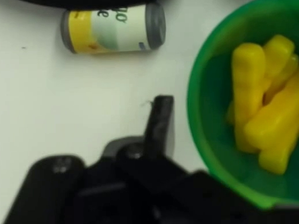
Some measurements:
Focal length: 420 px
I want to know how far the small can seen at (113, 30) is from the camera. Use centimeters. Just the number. 22.5
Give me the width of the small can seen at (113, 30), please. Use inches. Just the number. 0.9
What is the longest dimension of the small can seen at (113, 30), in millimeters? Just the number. 56
